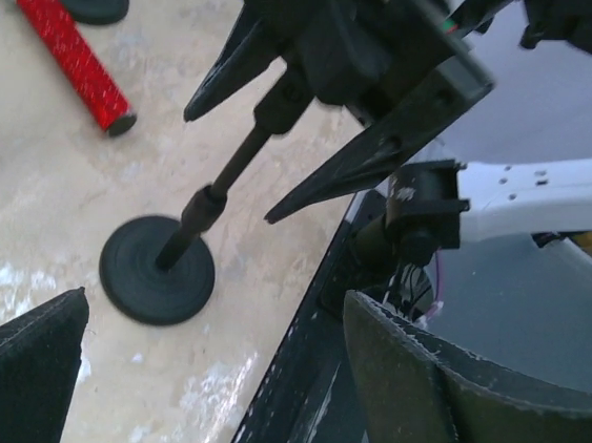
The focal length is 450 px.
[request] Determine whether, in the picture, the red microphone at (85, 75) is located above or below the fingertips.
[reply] Above
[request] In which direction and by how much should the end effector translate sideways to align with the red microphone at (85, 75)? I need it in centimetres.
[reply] 14.8 centimetres left
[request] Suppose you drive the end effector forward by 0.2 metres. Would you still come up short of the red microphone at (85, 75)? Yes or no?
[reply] Yes
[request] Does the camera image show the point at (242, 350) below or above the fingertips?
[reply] Below
